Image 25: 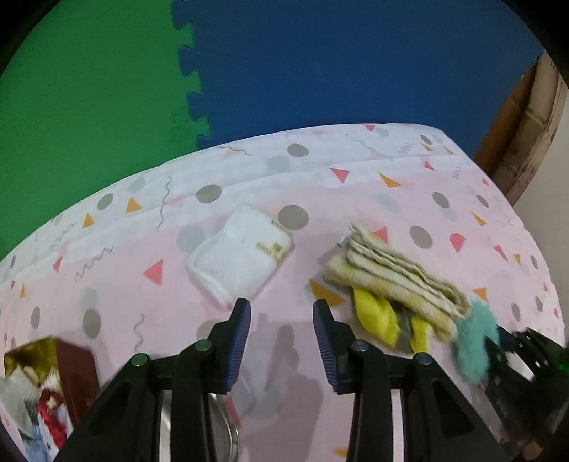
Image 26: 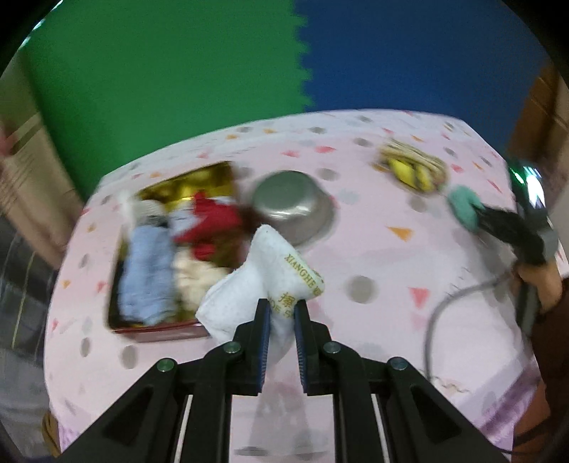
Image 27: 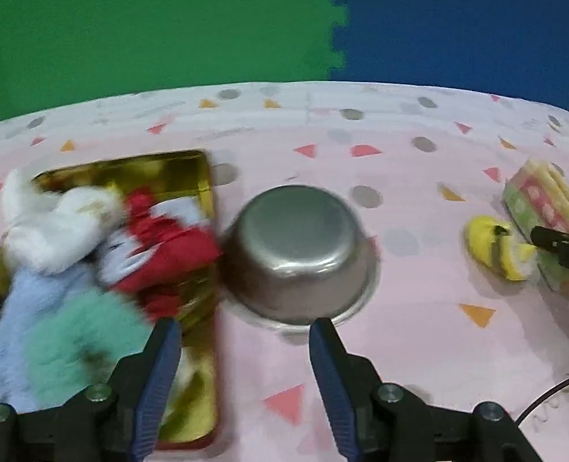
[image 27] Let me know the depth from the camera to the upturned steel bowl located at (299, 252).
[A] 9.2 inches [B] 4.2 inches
[A]
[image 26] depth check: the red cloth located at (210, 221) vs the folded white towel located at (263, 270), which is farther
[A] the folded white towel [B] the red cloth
[B]
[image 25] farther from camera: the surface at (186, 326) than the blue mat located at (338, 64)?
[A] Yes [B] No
[B]
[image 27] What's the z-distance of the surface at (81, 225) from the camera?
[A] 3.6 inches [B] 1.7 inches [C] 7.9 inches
[C]
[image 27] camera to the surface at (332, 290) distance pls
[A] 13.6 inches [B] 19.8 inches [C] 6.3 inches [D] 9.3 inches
[D]
